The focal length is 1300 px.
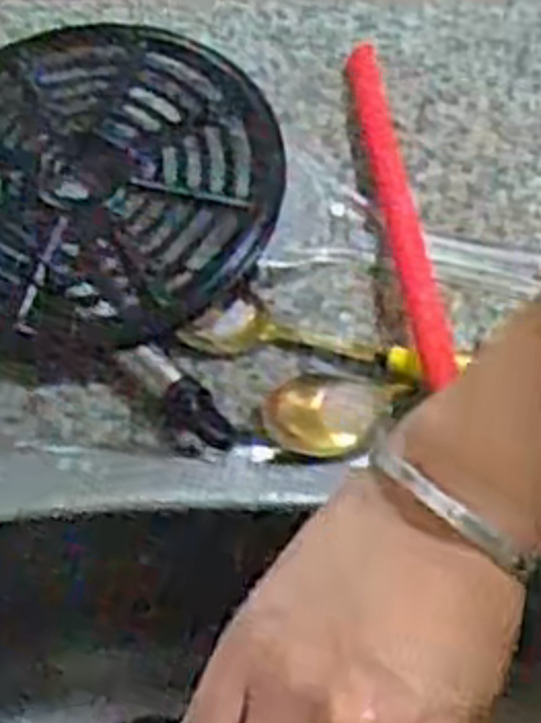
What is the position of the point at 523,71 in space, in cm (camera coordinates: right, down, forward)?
(11.2, -12.9, 58.1)

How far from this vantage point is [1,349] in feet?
1.697

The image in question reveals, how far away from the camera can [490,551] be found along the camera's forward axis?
0.360 m

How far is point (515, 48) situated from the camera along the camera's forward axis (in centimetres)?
58.5

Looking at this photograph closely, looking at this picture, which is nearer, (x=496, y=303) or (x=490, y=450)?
(x=490, y=450)

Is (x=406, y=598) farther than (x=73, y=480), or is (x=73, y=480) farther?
(x=73, y=480)

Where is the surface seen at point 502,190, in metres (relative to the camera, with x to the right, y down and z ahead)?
(0.098, -0.073, 0.559)

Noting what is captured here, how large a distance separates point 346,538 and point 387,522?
1.3 cm

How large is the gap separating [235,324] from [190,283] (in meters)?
0.025

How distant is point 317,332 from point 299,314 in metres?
0.012

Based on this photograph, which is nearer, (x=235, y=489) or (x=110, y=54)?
(x=235, y=489)

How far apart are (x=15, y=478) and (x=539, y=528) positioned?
0.724 feet

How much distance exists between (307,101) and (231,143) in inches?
1.97

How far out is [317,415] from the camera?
1.619 feet

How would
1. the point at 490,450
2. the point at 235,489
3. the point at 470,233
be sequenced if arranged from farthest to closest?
the point at 470,233 → the point at 235,489 → the point at 490,450

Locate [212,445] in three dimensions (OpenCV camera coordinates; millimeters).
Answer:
(-22, 32, 498)

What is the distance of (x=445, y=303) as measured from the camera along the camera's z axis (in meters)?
0.533

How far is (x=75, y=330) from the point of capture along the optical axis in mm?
515

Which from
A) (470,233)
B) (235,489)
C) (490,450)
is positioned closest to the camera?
(490,450)

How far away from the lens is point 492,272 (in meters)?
0.537

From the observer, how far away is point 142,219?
1.740 ft

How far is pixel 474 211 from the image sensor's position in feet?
1.807

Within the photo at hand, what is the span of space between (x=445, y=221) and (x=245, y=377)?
0.110m
